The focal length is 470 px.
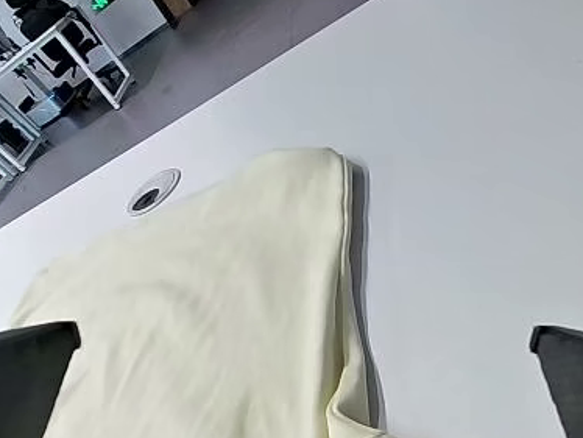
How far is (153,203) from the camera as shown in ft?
1.384

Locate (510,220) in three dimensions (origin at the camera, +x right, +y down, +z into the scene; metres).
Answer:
(0.090, 0.001, 0.194)

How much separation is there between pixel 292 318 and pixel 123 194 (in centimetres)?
31.3

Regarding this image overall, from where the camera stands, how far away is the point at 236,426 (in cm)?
19.4

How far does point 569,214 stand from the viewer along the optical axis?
0.180 m

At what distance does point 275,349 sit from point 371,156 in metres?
0.133

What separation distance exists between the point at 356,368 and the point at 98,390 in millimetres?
168

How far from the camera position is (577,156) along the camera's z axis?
0.650ft

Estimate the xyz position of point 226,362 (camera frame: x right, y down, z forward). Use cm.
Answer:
(-3.2, 6.9, 22.3)

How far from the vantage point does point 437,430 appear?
14.7cm

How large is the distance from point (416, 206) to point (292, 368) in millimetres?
99

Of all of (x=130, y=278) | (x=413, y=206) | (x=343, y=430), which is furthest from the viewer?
(x=130, y=278)

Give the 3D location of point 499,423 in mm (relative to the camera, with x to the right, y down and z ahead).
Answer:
(66, 64, 138)

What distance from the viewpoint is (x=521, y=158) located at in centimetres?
21.6

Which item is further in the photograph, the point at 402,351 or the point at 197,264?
the point at 197,264

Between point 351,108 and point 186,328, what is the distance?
7.29 inches

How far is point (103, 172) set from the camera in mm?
554

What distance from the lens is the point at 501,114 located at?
24.6 centimetres

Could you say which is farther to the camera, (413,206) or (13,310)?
(13,310)

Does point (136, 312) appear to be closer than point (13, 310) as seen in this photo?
Yes

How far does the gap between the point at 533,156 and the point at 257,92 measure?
29.3cm

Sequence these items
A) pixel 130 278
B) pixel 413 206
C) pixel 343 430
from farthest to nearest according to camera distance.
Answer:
pixel 130 278 > pixel 413 206 > pixel 343 430

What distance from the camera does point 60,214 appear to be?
0.538 m
